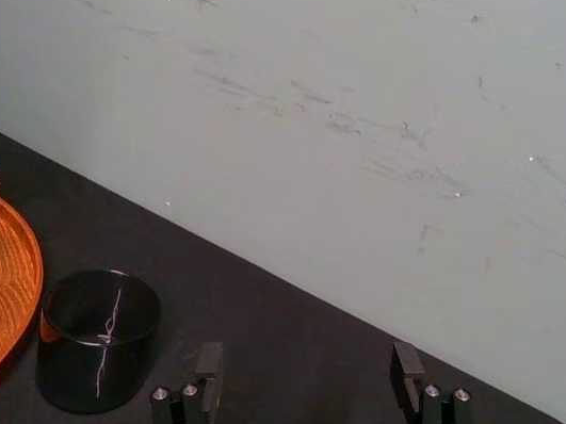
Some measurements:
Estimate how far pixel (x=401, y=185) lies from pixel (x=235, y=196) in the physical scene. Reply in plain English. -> distance from pixel (x=235, y=196) to pixel (x=401, y=185) is roughly 16.8 cm
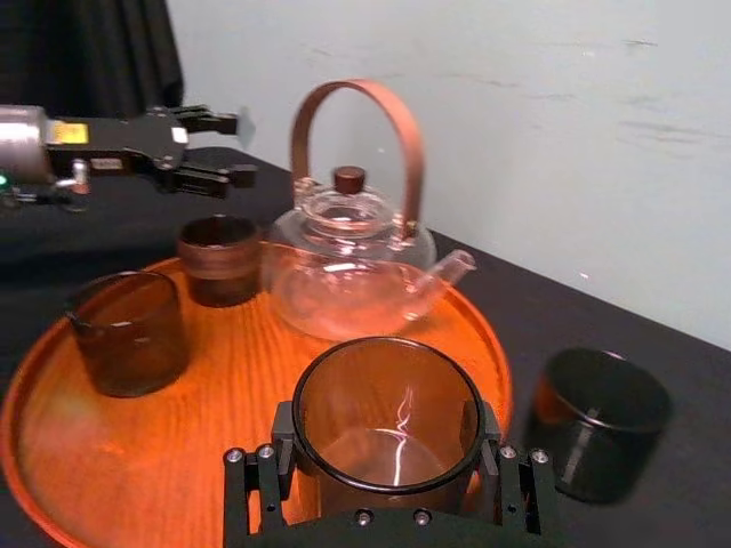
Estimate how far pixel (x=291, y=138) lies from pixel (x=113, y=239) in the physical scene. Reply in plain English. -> distance from pixel (x=113, y=239) to pixel (x=291, y=138) is roughly 28.1 cm
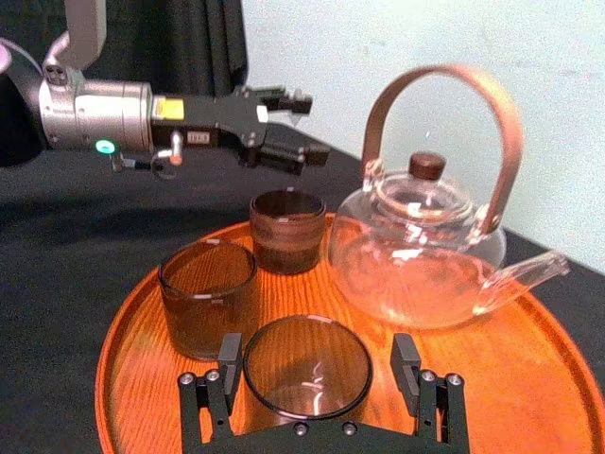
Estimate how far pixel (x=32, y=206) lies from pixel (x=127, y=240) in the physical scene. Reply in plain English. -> distance from pixel (x=127, y=240) to pixel (x=32, y=206) is roughly 16.6 cm
